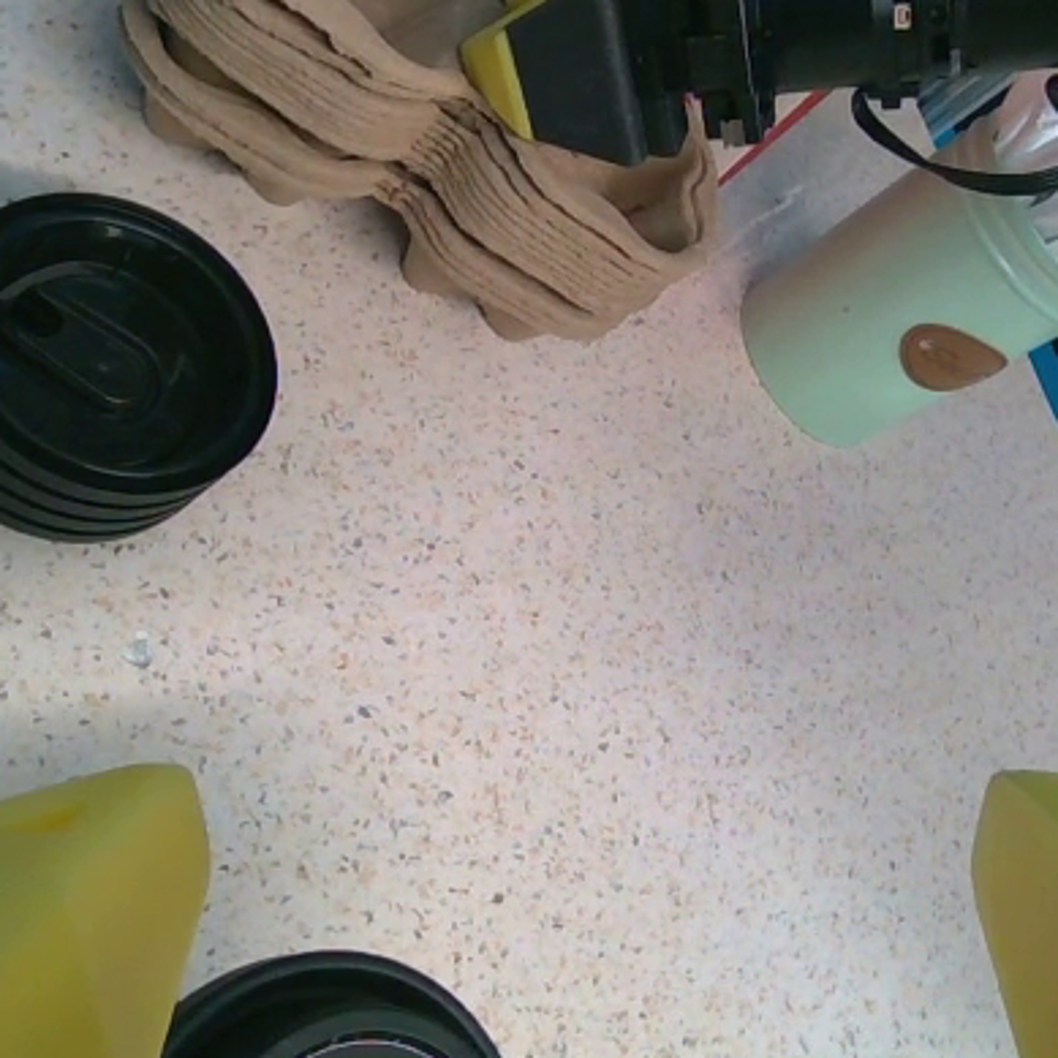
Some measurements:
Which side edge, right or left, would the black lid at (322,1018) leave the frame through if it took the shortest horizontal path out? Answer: left
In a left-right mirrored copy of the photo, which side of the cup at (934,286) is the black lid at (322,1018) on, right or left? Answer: right
